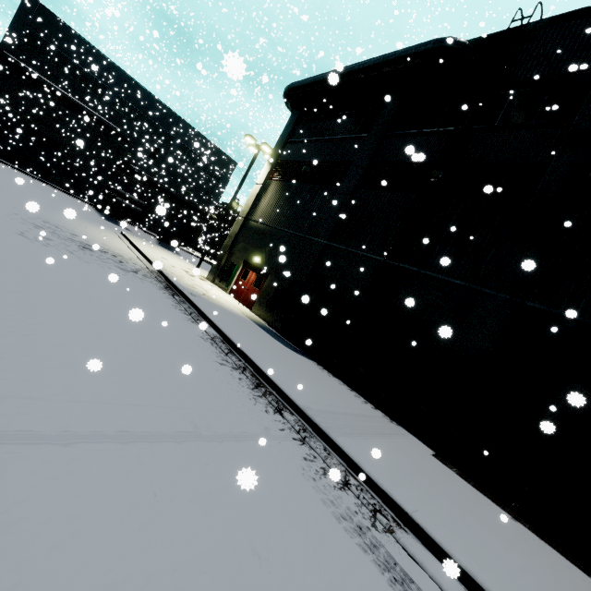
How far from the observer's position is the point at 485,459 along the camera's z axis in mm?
7816

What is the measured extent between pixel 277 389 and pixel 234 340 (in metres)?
2.44

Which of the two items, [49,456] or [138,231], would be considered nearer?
[49,456]

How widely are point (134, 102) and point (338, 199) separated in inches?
1355

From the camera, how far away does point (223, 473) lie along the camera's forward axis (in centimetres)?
375

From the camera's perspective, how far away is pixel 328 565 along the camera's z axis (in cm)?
321

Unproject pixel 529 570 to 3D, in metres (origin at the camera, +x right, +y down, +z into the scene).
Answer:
(3.76, 4.41, 4.74)

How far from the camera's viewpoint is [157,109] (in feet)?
119

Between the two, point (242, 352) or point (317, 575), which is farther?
point (242, 352)

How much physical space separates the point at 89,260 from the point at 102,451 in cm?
938

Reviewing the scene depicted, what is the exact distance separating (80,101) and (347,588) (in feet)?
146

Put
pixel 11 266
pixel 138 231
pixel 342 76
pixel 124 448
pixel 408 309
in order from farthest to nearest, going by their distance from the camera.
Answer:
pixel 138 231 > pixel 342 76 > pixel 408 309 > pixel 11 266 > pixel 124 448

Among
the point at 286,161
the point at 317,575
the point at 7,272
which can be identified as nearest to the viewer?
the point at 317,575

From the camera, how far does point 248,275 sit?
1784 centimetres

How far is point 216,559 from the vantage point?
8.74 feet

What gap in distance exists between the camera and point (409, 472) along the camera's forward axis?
6082 millimetres

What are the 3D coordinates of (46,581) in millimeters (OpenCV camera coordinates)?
(-1654, 1899, 1964)

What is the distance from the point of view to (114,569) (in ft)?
7.26

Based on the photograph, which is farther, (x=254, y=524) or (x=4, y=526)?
(x=254, y=524)

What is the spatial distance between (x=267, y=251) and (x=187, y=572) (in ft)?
51.1

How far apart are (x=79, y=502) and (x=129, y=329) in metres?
4.52

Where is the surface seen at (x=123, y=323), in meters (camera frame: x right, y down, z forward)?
(-3.88, 0.64, 6.66)

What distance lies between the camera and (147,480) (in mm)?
3076
